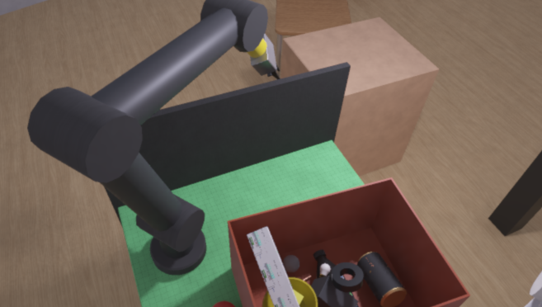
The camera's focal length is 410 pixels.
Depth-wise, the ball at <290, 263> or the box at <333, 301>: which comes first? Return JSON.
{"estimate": "box"}
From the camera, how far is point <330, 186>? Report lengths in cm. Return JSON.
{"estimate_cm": 121.9}
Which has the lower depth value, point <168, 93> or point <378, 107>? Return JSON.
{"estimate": "point <168, 93>"}
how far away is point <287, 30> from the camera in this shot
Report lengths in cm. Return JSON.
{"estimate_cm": 228.1}
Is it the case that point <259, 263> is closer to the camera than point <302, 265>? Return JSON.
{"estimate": true}
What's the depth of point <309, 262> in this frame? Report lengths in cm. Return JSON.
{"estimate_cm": 105.2}
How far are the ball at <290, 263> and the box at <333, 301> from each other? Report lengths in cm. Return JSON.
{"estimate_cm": 18.4}
